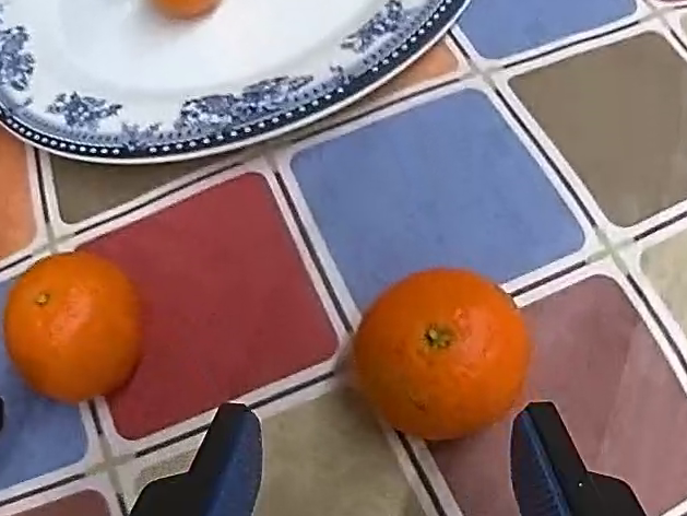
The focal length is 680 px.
Depth-wise, of the blue-and-white plate and the orange at 439,352, the nearer is the orange.
The real width of the orange at 439,352 is roughly 0.04 meters.
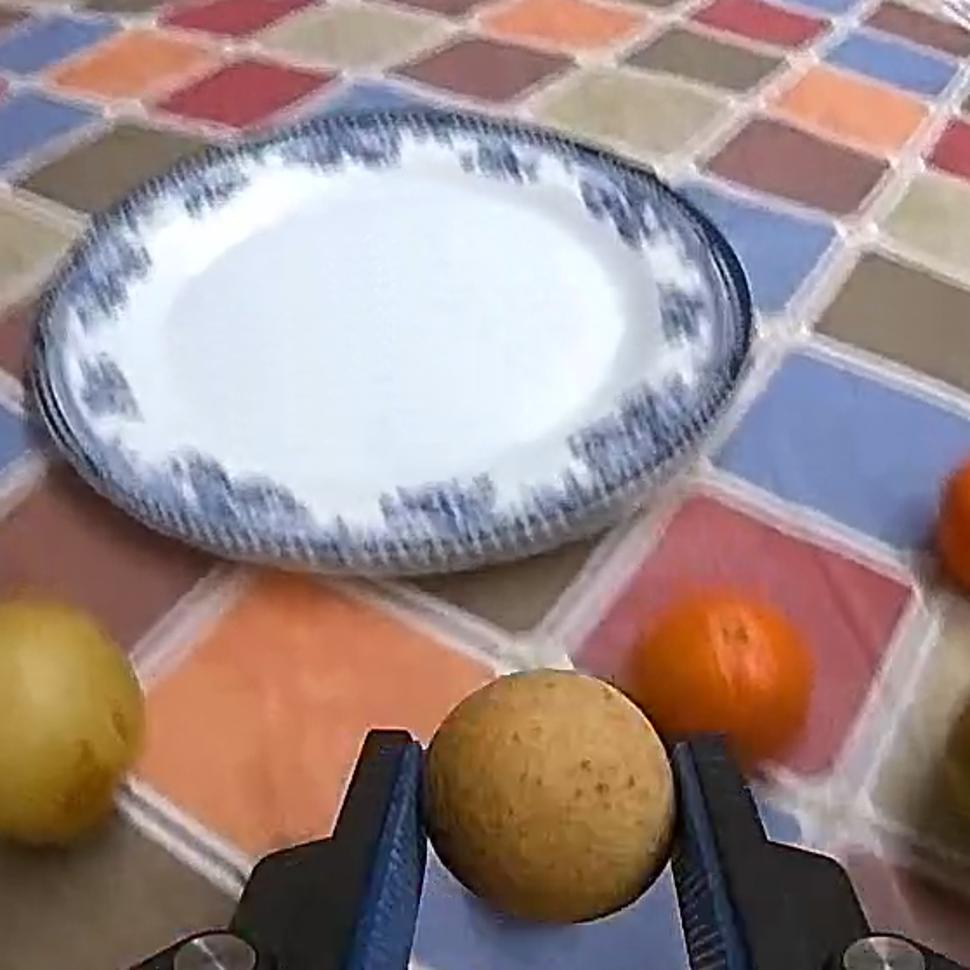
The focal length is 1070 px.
Depth-wise, of the blue-rimmed white plate and the small tan round fruit at 543,783, the nearer is the small tan round fruit.
